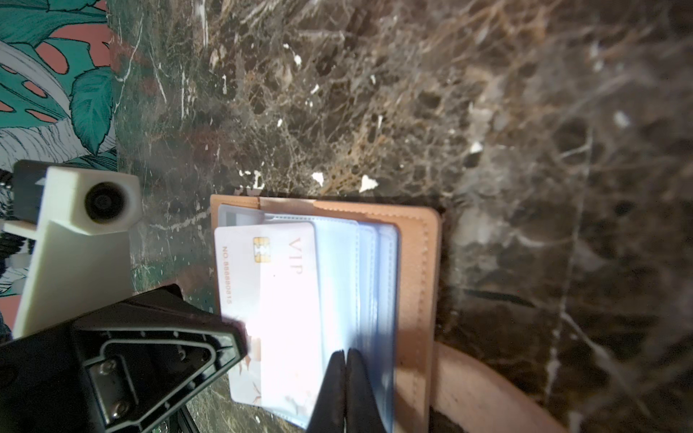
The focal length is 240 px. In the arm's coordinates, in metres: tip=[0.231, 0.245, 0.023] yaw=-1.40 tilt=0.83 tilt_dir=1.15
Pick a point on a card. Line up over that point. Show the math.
Card: at (273, 292)
Going straight down, the gripper lands at: (360, 350)
Gap right in the image ≈ -0.034 m
Gap up in the image ≈ 0.021 m
Image right, in the arm's axes = (cos(yaw), sin(yaw)) = (cos(-1.40), sin(-1.40)) = (0.170, -0.985)
Image up, in the arm's axes = (-sin(yaw), cos(yaw)) = (0.985, 0.170)
Move = gap right × image right + gap up × image up = -0.034 × (0.170, -0.985) + 0.021 × (0.985, 0.170) = (0.015, 0.037) m
New position = tip + move = (0.231, 0.245) + (0.015, 0.037) = (0.246, 0.282) m
Length of the move = √(0.015² + 0.037²) = 0.040 m
Lined up before the move (within 0.02 m)? 0.040 ≥ 0.02, so no
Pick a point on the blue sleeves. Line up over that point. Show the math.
Blue sleeves: at (371, 280)
Going straight down, the gripper lands at: (360, 350)
Gap right in the image ≈ 0.014 m
Gap up in the image ≈ 0.032 m
Image right, in the arm's axes = (cos(yaw), sin(yaw)) = (cos(-1.40), sin(-1.40)) = (0.170, -0.985)
Image up, in the arm's axes = (-sin(yaw), cos(yaw)) = (0.985, 0.170)
Move = gap right × image right + gap up × image up = 0.014 × (0.170, -0.985) + 0.032 × (0.985, 0.170) = (0.034, -0.008) m
New position = tip + move = (0.231, 0.245) + (0.034, -0.008) = (0.265, 0.237) m
Length of the move = √(0.034² + (-0.008)²) = 0.035 m
Lined up before the move (within 0.02 m)? 0.035 ≥ 0.02, so no
